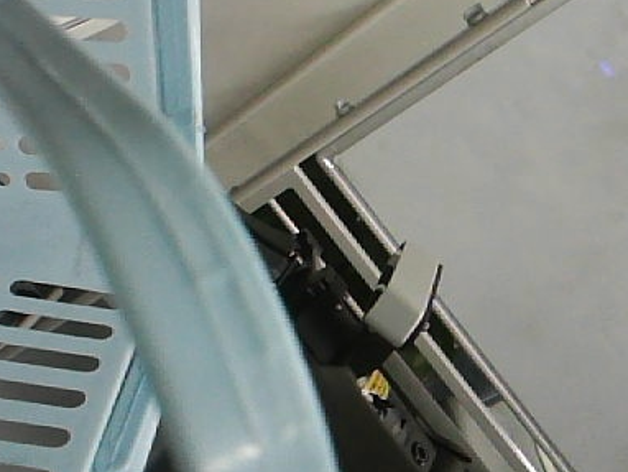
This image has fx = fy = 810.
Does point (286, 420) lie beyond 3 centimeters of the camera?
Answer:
yes
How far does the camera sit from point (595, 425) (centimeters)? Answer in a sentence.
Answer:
Point (595, 425) is at a depth of 106.5 centimeters.
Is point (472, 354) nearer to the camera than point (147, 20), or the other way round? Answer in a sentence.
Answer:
Out of point (147, 20) and point (472, 354), closest to the camera is point (147, 20).
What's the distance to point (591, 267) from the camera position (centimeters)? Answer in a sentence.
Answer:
Along the camera's viewing axis, point (591, 267) is 99.7 centimeters out.
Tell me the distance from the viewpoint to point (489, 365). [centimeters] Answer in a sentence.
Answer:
Point (489, 365) lies at roughly 107.1 centimeters from the camera.
